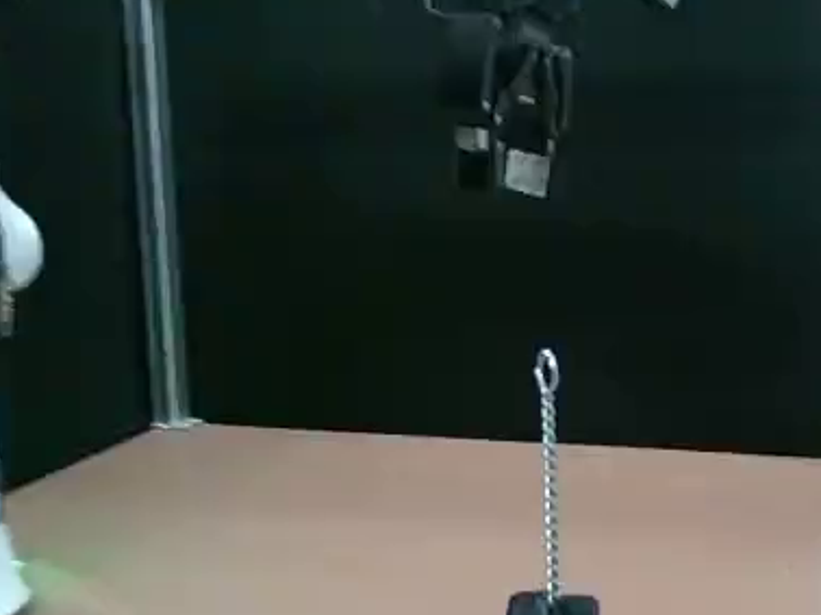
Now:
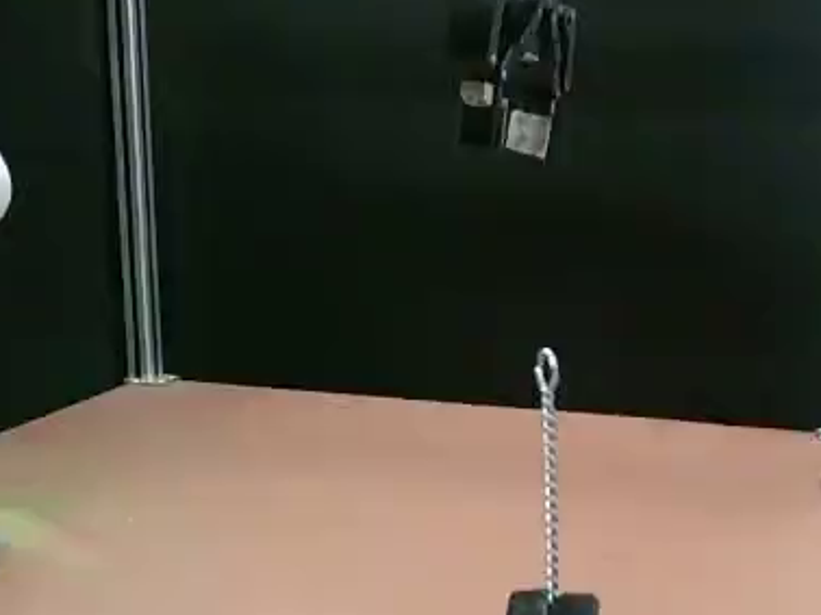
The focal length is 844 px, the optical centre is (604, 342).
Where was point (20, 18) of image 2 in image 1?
[45, 79]
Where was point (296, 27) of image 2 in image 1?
[311, 75]
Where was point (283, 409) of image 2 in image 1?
[306, 450]
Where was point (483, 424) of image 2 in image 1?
[504, 460]
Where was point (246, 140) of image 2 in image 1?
[265, 186]
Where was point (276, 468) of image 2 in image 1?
[301, 512]
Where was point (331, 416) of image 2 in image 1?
[353, 456]
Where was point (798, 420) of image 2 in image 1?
[819, 448]
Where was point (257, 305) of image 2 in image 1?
[278, 347]
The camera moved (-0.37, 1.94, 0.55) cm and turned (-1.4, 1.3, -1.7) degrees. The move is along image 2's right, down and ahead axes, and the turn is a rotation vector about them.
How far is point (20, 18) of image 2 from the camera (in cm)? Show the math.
In image 1: (45, 79)
Lens distortion: small
Corrected for the turn = (45, 79) rotated by (1.4, -1.3, 1.7) degrees = (21, 35)
Disparity in y = 35 - 18 = 17 px
Pixels from centre = 35 - 342 = -307 px
Depth = (focal length * move down - pixels from centre * move ahead) / disparity = (844 * 1.94 - (-307) * 0.55) / 17 = (1637.36 - (-168.85)) / 17 = 1806.21 / 17 = 106.2 cm
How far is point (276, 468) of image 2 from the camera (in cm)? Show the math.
In image 1: (301, 512)
Lens distortion: small
Corrected for the turn = (301, 512) rotated by (1.4, -1.3, 1.7) degrees = (276, 483)
Disparity in y = 483 - 468 = 15 px
Pixels from centre = 483 - 342 = 141 px
Depth = (focal length * move down - pixels from centre * move ahead) / disparity = (844 * 1.94 - 141 * 0.55) / 15 = (1637.36 - 77.55) / 15 = 1559.81 / 15 = 104.0 cm
